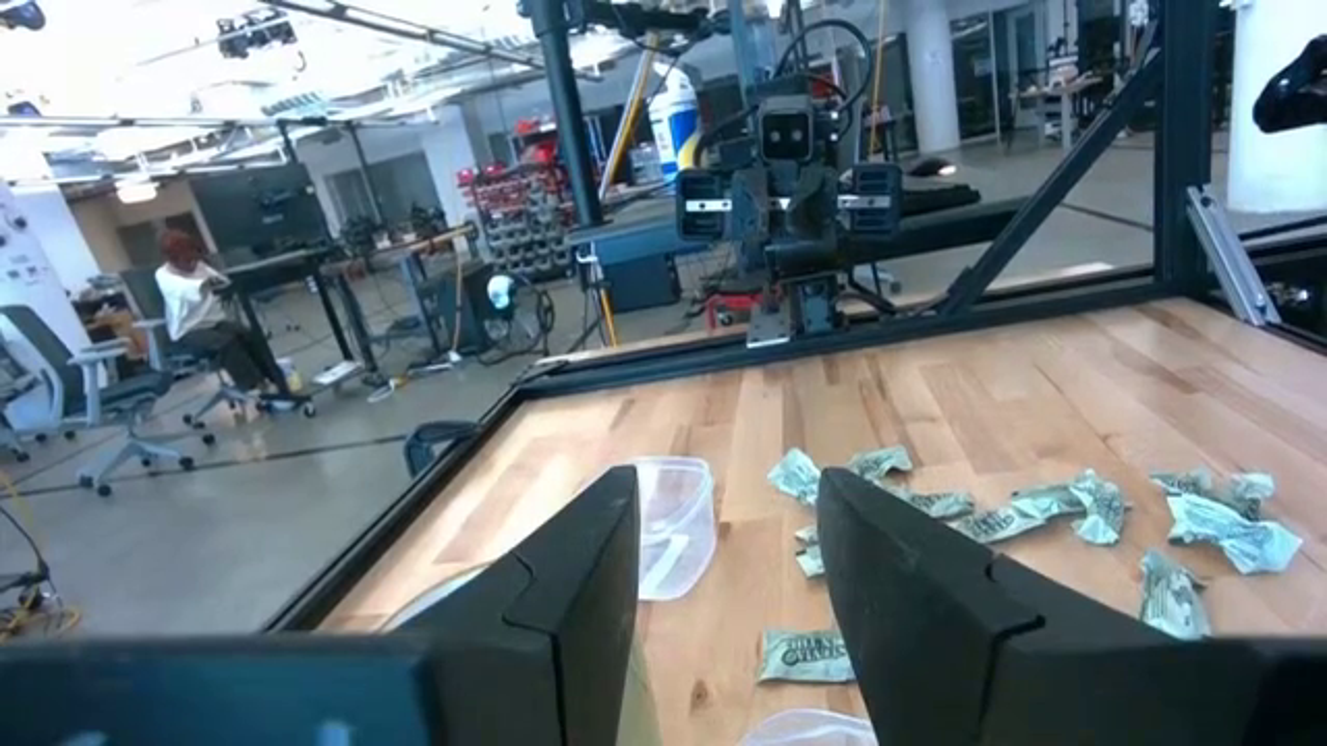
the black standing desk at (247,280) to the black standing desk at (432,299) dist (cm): 100.9
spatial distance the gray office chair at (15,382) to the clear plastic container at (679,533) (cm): 410.9
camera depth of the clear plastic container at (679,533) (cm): 39.9
